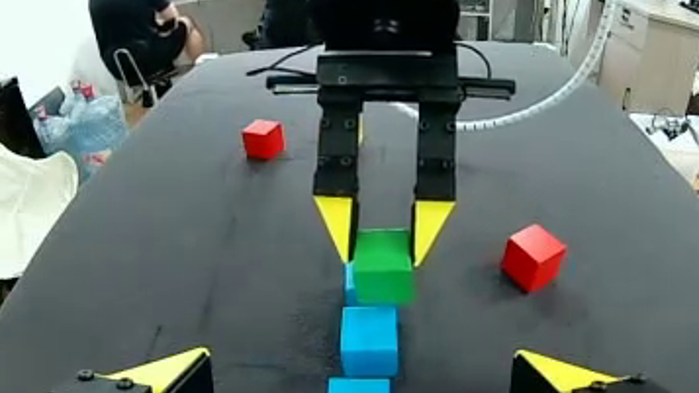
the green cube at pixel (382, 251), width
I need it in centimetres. 3.1
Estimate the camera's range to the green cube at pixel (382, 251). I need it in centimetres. 22.2
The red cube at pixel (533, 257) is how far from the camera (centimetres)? 25.0
